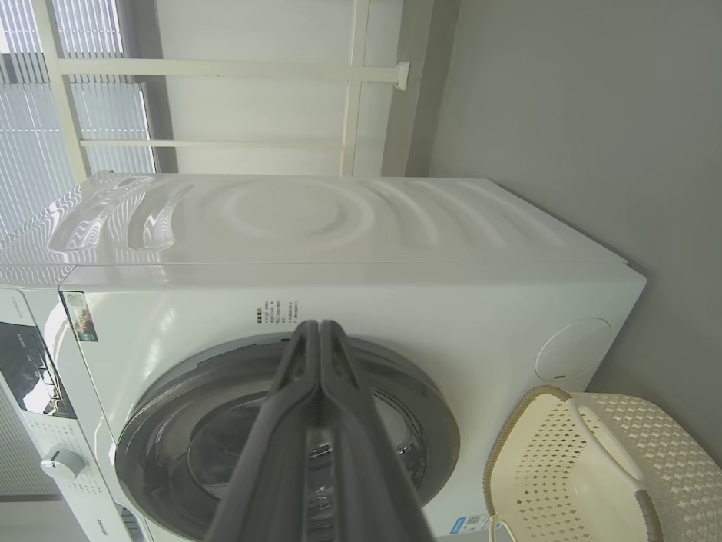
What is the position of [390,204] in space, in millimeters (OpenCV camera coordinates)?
(42, -103, 590)

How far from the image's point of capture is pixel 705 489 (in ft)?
1.24

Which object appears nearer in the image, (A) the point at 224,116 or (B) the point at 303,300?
(B) the point at 303,300

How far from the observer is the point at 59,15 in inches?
30.79

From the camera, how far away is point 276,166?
3.518ft

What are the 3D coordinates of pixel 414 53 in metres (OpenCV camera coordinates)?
(0.131, -0.548, 0.961)

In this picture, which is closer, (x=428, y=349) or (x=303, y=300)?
(x=303, y=300)

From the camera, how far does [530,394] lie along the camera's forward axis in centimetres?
50.8

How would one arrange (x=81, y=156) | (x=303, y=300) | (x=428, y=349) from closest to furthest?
1. (x=303, y=300)
2. (x=428, y=349)
3. (x=81, y=156)

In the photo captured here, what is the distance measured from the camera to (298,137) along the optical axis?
104.4 cm

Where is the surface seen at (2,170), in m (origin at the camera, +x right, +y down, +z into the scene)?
(-1.027, -0.291, 0.916)

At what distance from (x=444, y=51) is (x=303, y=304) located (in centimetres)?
79.3

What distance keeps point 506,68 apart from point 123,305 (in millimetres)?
764

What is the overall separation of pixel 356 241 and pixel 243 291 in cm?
16.4

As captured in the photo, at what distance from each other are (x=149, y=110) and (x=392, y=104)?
66.2 centimetres

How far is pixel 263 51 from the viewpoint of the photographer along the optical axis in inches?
36.45

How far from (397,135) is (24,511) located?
242.6 cm

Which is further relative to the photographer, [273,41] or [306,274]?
[273,41]

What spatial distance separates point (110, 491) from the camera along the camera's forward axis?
498 millimetres

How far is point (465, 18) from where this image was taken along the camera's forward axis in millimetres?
861

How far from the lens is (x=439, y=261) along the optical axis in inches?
17.98

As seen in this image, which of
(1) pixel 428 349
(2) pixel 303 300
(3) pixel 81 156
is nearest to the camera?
(2) pixel 303 300

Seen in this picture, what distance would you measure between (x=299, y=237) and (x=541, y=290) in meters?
0.28
